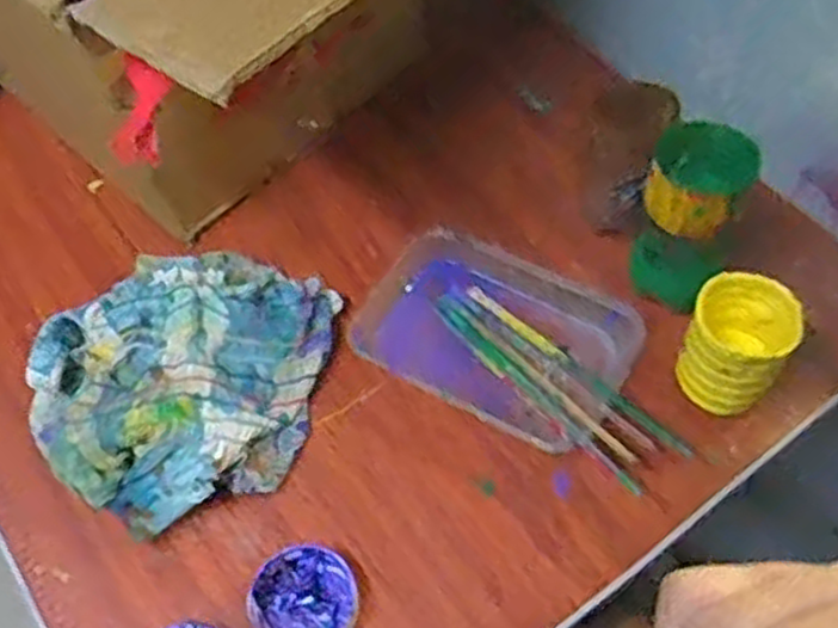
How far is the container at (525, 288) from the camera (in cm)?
56.7
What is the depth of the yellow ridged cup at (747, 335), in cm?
52.3
